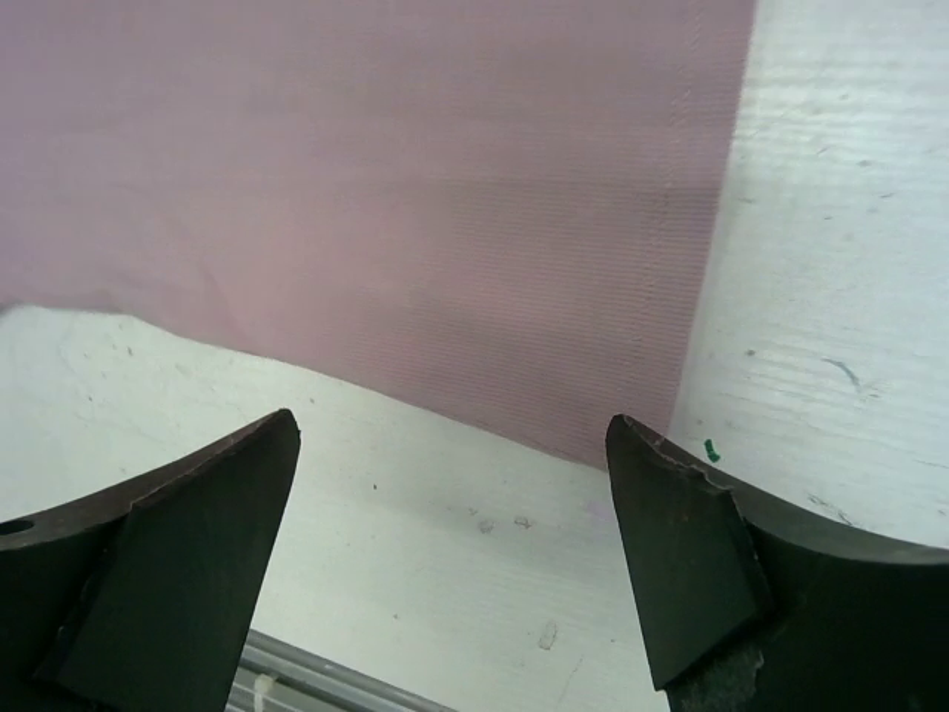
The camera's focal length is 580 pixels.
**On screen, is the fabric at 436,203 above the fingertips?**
Yes.

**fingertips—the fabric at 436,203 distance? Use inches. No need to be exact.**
3 in.

